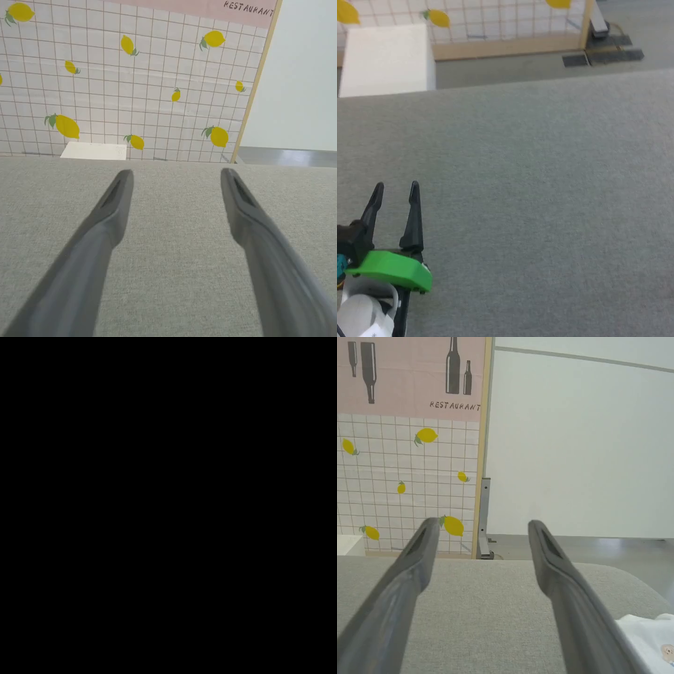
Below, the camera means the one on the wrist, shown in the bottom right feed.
Of the garment @ (672, 641) and point (541, 440), which has the smaller depth?
(A) point (541, 440) (B) the garment @ (672, 641)
(B) the garment @ (672, 641)

Tell me how far into the scene point (420, 407) sits, measured from the camera.
(A) 38 cm (B) 19 cm (C) 9 cm (D) 77 cm
(D) 77 cm

What is the distance between the camera and point (536, 609)?
(A) 17 cm (B) 69 cm (C) 34 cm
(C) 34 cm

What depth does the camera see point (553, 643) at?
(A) 29 cm (B) 54 cm
(A) 29 cm

Of point (463, 598) and point (527, 396), which is a longer way from the camera?
(A) point (527, 396) (B) point (463, 598)
(A) point (527, 396)

What's the camera depth reading for point (490, 375)?
(A) 50 cm (B) 82 cm
(B) 82 cm

Estimate the distance that separates the garment @ (672, 641) and point (541, 440).
(A) 23 cm (B) 45 cm (C) 87 cm (D) 12 cm
(C) 87 cm

